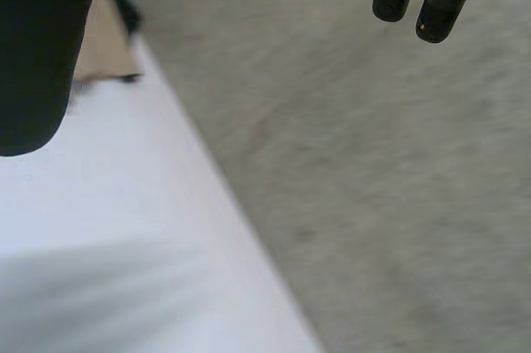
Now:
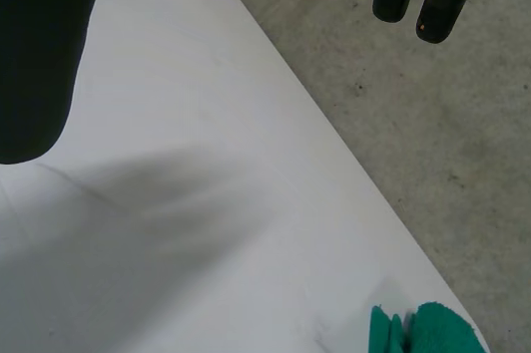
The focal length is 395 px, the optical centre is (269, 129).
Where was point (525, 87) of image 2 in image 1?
[470, 251]
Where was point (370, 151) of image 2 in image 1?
[314, 304]
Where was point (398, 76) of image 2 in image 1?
[345, 225]
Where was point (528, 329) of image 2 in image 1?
out of view
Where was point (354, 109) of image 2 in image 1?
[299, 255]
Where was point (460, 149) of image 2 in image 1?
[407, 311]
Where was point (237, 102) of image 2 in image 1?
[162, 264]
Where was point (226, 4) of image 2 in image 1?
[174, 136]
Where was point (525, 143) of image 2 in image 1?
[473, 312]
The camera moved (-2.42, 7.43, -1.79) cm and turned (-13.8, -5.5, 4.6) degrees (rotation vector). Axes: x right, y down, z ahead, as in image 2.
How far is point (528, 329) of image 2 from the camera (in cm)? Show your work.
Match in image 1: out of view, so can't triangulate
Depth: about 57.5 cm
